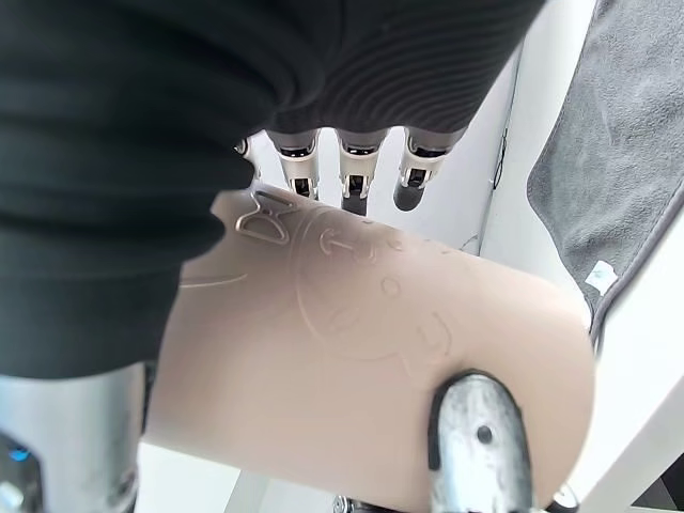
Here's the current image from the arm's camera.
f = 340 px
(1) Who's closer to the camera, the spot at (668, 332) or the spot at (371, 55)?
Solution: The spot at (371, 55)
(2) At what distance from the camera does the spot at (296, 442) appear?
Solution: ~3.1 in
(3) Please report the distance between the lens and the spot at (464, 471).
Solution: ~3.0 in
